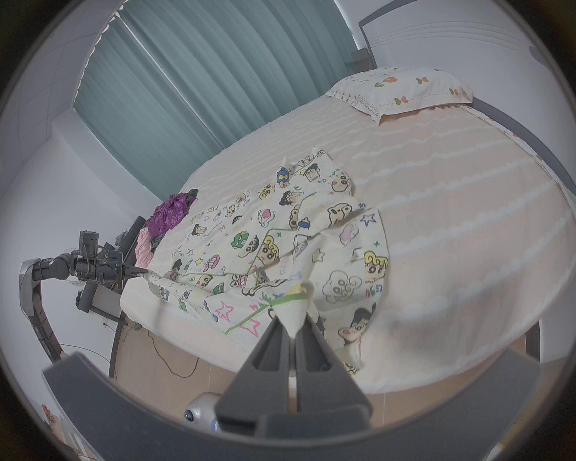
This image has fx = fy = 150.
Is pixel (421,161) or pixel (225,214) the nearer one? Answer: pixel (421,161)
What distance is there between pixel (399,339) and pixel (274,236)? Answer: 0.220 m
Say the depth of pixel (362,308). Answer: 0.138 m
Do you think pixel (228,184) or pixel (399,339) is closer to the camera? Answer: pixel (399,339)
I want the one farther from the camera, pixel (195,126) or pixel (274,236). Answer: pixel (195,126)
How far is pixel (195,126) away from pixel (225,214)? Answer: 1.626 m
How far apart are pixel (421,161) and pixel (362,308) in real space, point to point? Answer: 0.285 m
